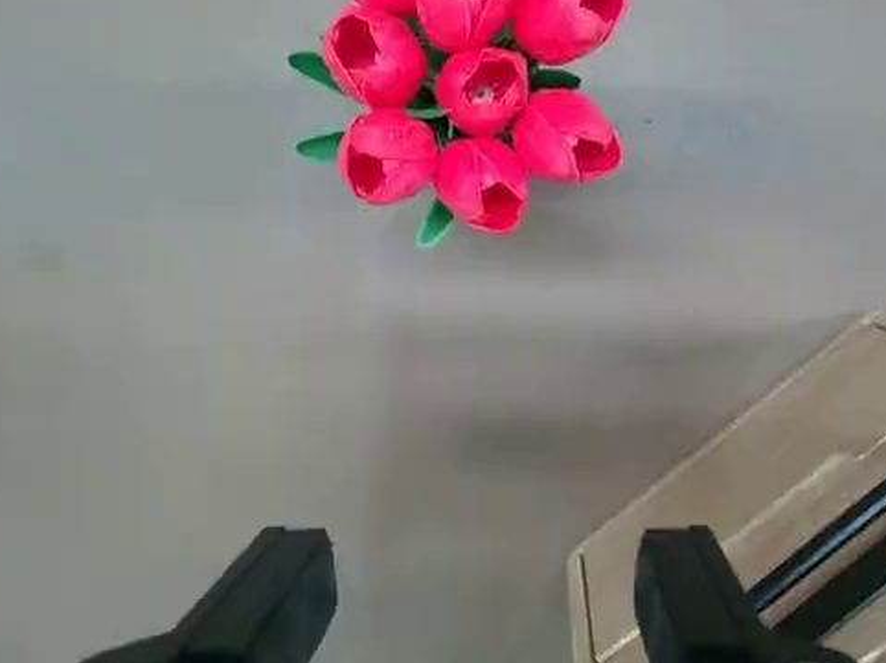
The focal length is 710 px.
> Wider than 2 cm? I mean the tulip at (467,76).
yes
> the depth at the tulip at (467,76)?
Its depth is about 23.9 cm.
